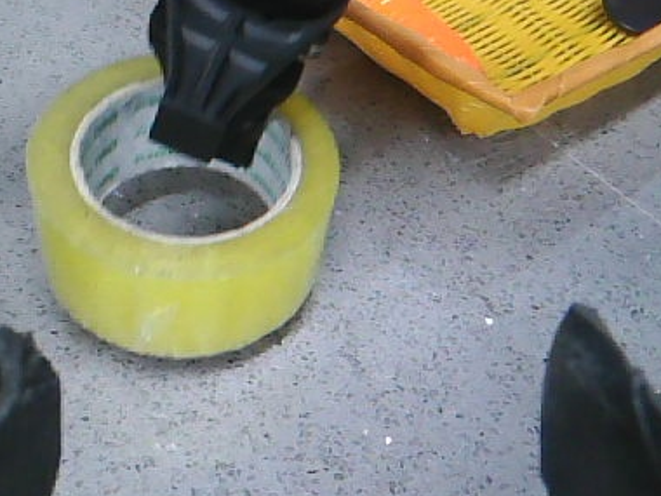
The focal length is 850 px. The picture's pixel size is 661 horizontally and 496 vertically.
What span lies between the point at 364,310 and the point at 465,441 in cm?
6.7

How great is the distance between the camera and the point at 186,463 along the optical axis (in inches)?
12.02

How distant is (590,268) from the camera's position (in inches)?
14.95

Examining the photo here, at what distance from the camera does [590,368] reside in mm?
98

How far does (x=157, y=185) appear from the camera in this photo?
390 mm

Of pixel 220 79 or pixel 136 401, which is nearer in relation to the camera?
pixel 220 79

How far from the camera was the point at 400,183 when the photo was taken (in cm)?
40.4

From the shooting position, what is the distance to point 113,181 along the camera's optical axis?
347 mm

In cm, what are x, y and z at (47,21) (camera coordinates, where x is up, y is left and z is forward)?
(12.4, 15.5, 46.2)

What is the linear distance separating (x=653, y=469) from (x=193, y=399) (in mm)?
253

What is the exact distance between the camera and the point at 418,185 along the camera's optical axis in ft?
1.324

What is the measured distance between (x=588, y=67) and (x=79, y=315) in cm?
23.1

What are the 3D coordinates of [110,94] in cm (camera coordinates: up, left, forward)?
(6.0, 8.6, 33.1)

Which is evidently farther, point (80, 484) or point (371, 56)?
point (371, 56)

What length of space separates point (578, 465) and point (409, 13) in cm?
36.5

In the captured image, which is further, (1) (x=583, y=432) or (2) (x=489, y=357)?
(2) (x=489, y=357)

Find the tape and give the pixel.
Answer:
(183, 234)

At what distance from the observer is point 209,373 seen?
0.330 meters
